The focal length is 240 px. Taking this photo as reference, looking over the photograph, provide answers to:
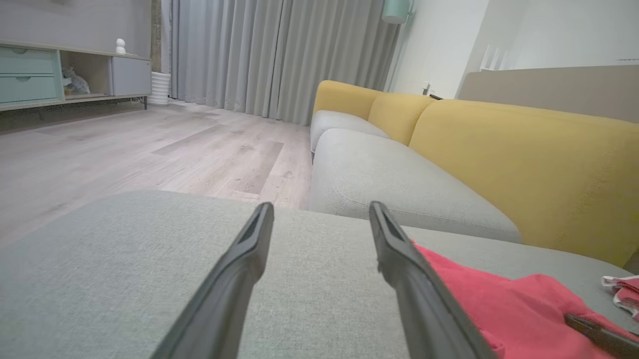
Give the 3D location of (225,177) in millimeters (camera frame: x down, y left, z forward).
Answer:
(-68, 518, 1346)

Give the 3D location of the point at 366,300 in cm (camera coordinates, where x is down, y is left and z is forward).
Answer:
(11.2, -4.7, 24.3)

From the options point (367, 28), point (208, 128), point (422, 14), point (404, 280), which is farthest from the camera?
point (367, 28)

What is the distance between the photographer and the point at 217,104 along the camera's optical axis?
340.8 cm

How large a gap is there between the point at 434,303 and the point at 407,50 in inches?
131.58

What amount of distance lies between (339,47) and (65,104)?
9.795ft

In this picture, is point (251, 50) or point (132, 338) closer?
point (132, 338)

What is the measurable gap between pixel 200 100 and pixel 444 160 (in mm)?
3341

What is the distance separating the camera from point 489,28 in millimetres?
1537

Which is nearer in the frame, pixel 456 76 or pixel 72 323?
pixel 72 323

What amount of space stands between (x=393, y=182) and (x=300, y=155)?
4.743 feet

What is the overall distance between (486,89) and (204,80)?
329.7 cm

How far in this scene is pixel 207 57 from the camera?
3.189 meters

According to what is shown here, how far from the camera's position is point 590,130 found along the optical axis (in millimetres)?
607

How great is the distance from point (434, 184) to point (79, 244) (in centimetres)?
79.7

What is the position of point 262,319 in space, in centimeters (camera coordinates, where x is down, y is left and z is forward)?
(11.0, 4.7, 20.4)

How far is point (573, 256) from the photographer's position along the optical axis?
47.9 cm

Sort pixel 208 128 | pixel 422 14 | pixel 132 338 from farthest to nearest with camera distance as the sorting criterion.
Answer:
pixel 422 14
pixel 208 128
pixel 132 338

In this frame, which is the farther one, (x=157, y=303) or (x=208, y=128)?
(x=208, y=128)

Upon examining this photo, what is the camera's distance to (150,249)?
25.8cm

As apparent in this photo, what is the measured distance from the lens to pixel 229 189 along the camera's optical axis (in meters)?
1.233

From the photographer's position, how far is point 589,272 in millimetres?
406

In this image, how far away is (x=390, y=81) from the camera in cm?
320.2
